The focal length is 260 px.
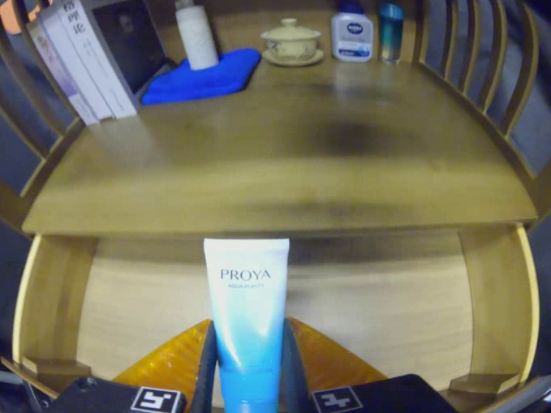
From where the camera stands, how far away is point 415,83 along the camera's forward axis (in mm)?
301

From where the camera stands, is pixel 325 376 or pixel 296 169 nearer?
pixel 325 376

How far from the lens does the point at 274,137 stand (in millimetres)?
233

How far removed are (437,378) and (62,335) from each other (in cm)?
43.6

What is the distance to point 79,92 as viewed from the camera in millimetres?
232

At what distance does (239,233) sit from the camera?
0.18 m

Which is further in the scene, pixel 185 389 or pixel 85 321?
pixel 85 321

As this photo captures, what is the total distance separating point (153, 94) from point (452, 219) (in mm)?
364

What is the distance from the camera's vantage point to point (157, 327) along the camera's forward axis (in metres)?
0.23

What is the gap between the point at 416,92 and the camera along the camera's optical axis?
0.28 meters

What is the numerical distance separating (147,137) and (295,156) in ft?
0.55

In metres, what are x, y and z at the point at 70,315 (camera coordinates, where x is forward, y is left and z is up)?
(0.218, 0.251, -0.151)

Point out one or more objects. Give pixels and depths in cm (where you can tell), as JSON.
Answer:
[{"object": "pulled-out wooden drawer", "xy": [392, 305], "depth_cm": 23.0}, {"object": "teal bottle", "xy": [390, 31]}, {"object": "wooden countertop", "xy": [286, 167], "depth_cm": 20.7}, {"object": "white pump bottle", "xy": [195, 25]}, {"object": "saucer", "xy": [294, 62], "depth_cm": 31.6}, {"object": "blue cloth", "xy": [205, 78], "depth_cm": 29.5}]

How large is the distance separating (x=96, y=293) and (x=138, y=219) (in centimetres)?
17.6

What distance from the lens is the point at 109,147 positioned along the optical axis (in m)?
0.26

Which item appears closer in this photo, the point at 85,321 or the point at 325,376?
the point at 325,376

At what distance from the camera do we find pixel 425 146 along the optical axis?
0.706ft

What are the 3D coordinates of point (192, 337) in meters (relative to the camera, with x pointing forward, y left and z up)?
(0.108, 0.039, -0.073)
